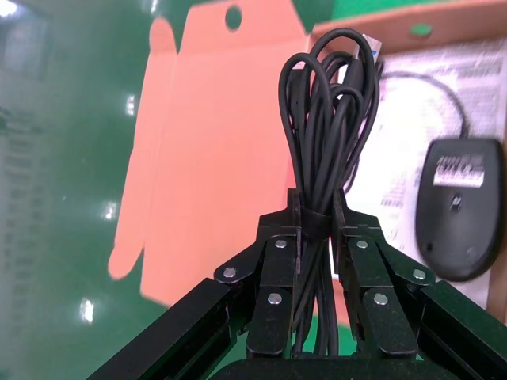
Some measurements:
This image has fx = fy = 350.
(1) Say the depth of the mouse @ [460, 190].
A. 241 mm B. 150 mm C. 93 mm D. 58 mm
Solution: A. 241 mm
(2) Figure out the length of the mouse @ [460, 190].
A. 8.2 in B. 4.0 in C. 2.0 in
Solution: B. 4.0 in
